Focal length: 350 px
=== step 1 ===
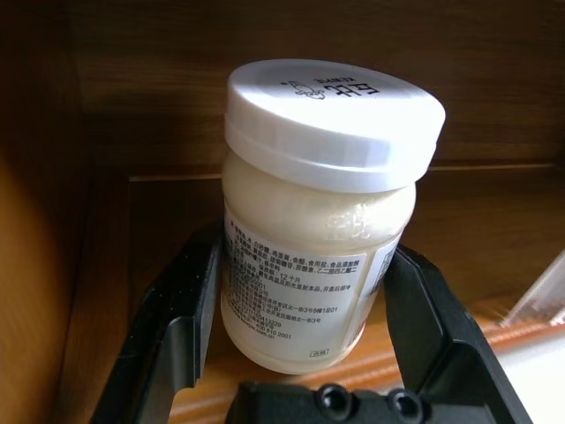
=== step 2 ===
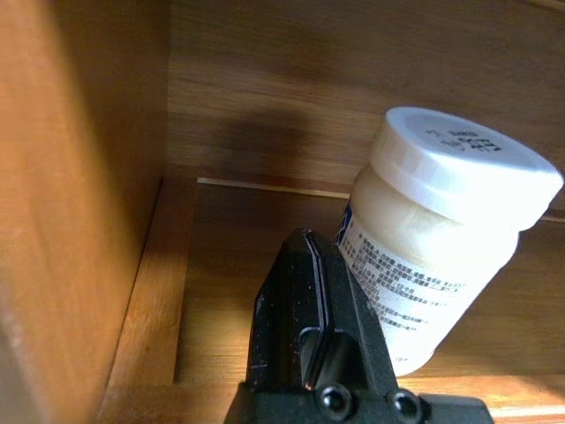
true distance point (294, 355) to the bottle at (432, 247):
0.054 m
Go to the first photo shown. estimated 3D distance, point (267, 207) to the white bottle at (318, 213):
0.011 m
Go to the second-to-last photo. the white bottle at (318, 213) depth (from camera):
0.072 m
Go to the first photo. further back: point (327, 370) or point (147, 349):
Point (327, 370)
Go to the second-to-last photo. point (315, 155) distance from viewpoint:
0.066 m
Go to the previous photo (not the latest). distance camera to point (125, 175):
0.203 m
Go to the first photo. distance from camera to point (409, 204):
0.082 m
